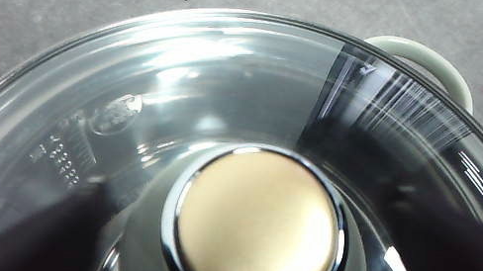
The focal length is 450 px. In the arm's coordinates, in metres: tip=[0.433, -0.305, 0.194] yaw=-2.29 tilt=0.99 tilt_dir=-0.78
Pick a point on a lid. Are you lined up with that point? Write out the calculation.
Lid: pixel (152, 94)
Spot straight below the gripper: (244, 190)
Offset right in the image ≈ -0.039 m
Offset up in the image ≈ 0.070 m
Image right, in the arm's axes = (cos(yaw), sin(yaw)) = (cos(-2.29), sin(-2.29)) = (-0.659, -0.752)
Image up, in the arm's axes = (-sin(yaw), cos(yaw)) = (0.752, -0.659)
Move = offset right × image right + offset up × image up = -0.039 × (-0.659, -0.752) + 0.070 × (0.752, -0.659) = (0.078, -0.017) m
Goal = tip + move = (0.433, -0.305) + (0.078, -0.017) = (0.511, -0.322) m
Distance to move = √(0.078² + (-0.017)²) = 0.080 m
Lined up (within 0.02 m)? 0.080 ≥ 0.02, so no
